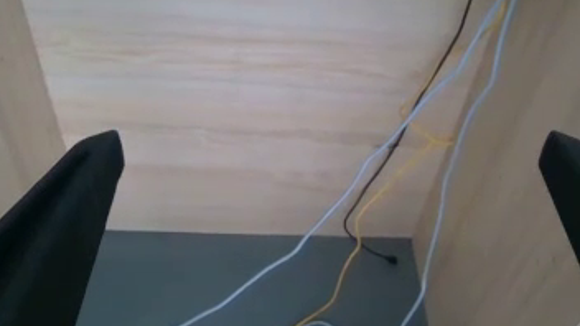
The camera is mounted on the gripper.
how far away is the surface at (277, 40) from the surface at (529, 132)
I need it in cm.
It comes to 42.0 cm.

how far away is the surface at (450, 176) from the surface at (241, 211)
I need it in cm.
It comes to 45.6 cm.

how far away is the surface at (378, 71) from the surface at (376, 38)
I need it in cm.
It comes to 6.6 cm.

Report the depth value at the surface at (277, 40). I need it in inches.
I'd say 36.1 in.

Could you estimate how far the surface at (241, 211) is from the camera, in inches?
Maybe 48.1 in.

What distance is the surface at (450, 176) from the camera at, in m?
Around 1.071 m.

